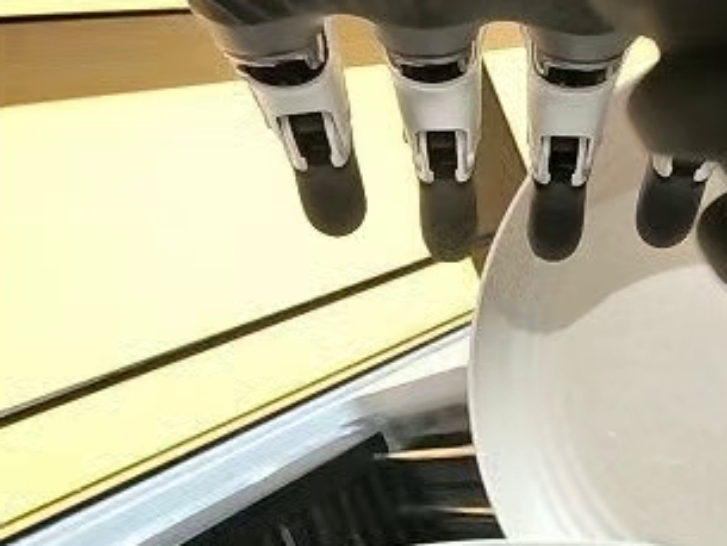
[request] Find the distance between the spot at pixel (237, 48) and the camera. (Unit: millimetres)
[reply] 120
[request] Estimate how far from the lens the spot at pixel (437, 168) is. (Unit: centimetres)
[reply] 17.5
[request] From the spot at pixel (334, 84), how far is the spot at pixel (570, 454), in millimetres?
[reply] 215
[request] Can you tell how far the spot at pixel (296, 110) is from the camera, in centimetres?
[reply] 15.0
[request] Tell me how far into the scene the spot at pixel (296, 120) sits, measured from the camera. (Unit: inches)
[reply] 6.0
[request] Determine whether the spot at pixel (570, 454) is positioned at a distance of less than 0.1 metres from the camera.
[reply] no
